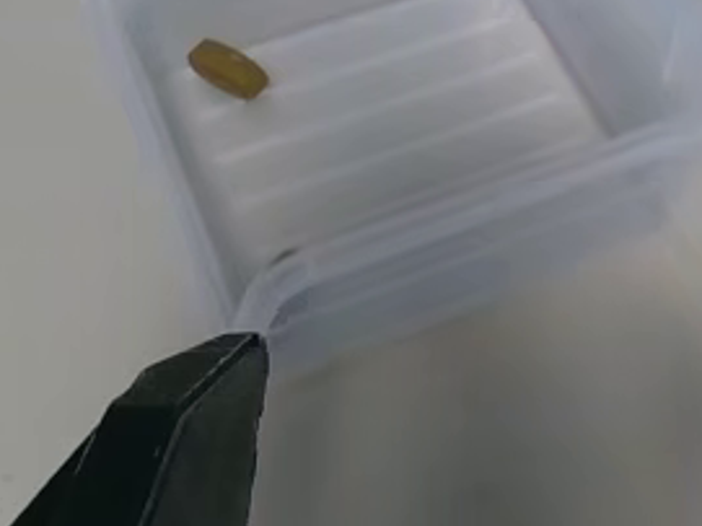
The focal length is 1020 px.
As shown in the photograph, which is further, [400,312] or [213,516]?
[400,312]

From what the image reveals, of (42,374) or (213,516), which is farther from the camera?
(42,374)

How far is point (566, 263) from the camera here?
0.214 metres

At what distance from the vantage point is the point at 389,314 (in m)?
0.211

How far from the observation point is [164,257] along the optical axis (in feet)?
0.733

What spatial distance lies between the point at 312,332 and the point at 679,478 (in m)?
0.078

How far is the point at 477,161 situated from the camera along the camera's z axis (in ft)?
0.748

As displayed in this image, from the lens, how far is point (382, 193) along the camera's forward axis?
226 mm

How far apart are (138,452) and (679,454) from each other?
0.410 ft

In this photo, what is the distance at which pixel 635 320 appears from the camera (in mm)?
205

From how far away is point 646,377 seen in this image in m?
0.199

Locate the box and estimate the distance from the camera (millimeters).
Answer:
(420, 79), 242 millimeters

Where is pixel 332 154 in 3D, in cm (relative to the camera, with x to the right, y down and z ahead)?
(-0.4, -2.4, 23.3)

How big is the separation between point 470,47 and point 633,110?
0.043 metres

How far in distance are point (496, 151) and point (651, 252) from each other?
0.042 meters

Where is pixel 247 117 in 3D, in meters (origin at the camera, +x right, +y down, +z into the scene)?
(-0.023, -0.033, 0.241)

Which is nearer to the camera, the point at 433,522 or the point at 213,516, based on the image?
the point at 213,516

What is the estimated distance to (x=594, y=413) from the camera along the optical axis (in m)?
0.196
